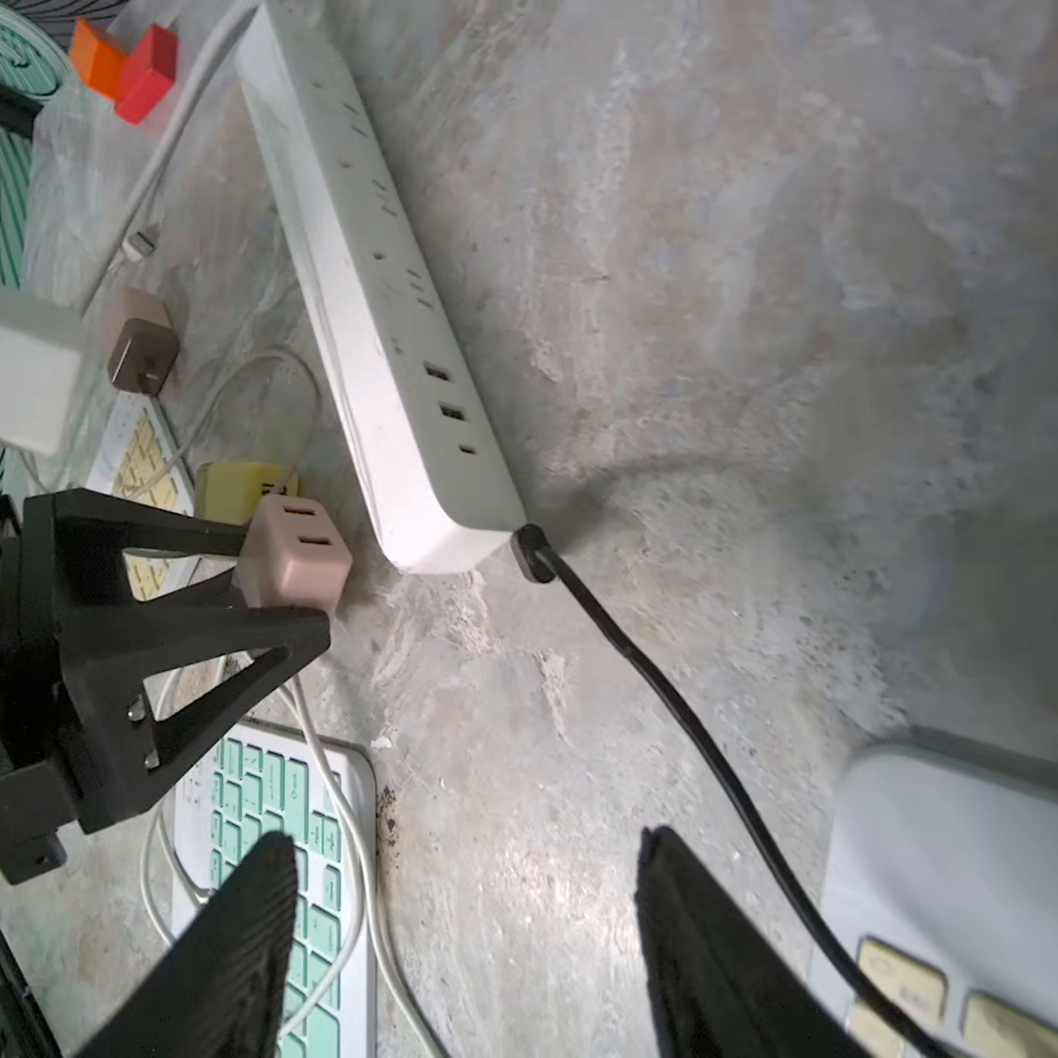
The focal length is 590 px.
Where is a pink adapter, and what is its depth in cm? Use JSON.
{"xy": [296, 557], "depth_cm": 21.2}
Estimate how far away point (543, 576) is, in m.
0.174
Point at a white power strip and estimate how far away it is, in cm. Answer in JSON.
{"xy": [380, 319], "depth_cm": 17.8}
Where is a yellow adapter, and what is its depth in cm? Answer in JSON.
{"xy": [234, 491], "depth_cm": 25.4}
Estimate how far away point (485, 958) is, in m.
0.188
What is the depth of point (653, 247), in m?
0.161
